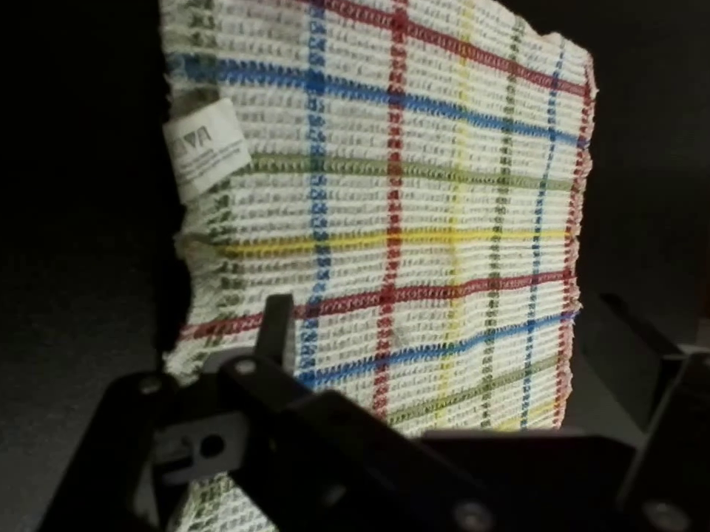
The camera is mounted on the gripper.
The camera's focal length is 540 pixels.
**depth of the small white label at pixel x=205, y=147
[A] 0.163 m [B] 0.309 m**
[A] 0.163 m

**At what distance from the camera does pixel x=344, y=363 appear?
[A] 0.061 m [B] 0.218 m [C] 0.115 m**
[B] 0.218 m

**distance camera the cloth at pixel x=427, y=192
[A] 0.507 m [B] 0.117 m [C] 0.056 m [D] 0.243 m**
[D] 0.243 m

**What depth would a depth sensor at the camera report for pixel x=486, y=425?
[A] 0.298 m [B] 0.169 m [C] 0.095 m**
[A] 0.298 m

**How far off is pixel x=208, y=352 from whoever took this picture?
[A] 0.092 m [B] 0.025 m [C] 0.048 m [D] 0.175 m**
[D] 0.175 m

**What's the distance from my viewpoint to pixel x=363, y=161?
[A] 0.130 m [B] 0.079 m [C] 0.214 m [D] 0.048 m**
[C] 0.214 m

